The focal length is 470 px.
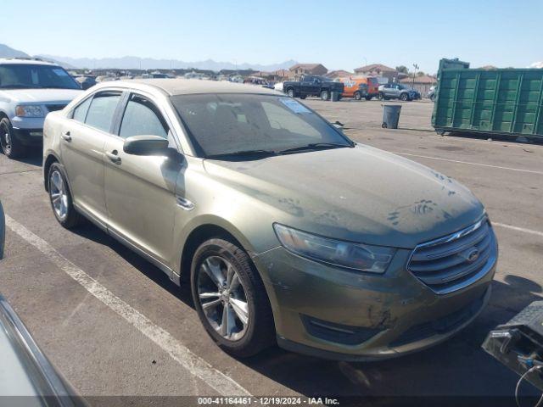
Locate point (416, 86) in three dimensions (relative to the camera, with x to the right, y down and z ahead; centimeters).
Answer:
(2159, -1754, 7031)

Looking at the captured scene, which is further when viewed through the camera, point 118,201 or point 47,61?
point 47,61

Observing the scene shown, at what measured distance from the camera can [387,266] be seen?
2.56 m

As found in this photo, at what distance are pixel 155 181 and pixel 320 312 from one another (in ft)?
5.47

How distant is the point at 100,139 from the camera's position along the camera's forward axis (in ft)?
14.1

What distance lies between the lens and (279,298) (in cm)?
267

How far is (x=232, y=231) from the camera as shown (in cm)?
286

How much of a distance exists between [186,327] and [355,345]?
4.56 feet

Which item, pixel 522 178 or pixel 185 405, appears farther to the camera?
pixel 522 178

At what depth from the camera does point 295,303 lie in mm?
2623

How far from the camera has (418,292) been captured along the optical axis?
257 cm

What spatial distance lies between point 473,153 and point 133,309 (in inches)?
411

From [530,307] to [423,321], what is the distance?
21.4 inches

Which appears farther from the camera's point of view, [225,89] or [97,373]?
[225,89]

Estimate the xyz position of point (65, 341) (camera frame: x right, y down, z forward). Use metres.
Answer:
(-1.41, 0.94, 3.23)

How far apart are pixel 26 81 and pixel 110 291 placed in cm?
745

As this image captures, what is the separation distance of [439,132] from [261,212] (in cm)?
1498

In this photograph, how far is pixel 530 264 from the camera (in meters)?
4.69

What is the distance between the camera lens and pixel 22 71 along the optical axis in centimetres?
962

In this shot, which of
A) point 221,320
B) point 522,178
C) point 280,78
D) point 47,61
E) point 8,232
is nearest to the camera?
point 221,320

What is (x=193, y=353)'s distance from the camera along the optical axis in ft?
10.3

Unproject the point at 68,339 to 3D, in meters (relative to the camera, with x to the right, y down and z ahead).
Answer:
(-1.40, 0.94, 3.25)

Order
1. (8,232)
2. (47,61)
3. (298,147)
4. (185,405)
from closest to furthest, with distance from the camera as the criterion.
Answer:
(185,405), (298,147), (8,232), (47,61)
